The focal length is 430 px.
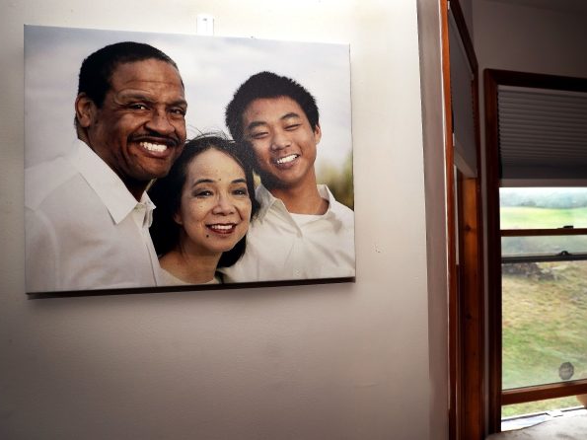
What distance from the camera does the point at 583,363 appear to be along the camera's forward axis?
102 inches

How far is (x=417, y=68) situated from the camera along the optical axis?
1.36m

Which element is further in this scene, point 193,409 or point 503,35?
point 503,35

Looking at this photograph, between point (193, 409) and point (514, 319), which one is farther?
point (514, 319)

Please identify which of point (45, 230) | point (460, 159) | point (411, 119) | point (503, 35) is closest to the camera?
point (45, 230)

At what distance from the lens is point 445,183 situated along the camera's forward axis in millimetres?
1347

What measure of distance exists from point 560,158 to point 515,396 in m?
1.40

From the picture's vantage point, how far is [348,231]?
1.28m

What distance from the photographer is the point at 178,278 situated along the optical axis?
47.0 inches

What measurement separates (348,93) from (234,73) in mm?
343

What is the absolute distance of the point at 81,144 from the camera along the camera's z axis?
1.16 metres

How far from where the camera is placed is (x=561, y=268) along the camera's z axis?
8.35 feet

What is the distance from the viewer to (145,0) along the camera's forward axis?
1232mm

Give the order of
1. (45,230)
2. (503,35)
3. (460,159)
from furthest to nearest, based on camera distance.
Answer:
(503,35) → (460,159) → (45,230)

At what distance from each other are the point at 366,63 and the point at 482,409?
198cm

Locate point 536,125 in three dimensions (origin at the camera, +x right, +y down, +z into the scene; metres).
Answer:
(1.40, -0.54, 2.42)

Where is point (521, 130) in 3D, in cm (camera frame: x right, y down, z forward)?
(130, -51, 240)

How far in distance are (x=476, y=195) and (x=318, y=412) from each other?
55.7 inches

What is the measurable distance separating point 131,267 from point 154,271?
0.06 metres

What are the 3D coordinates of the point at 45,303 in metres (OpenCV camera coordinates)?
(-0.66, 0.22, 1.17)

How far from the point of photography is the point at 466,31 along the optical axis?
1.75 meters

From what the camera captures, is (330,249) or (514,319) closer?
(330,249)

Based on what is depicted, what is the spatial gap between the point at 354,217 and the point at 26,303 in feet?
3.07
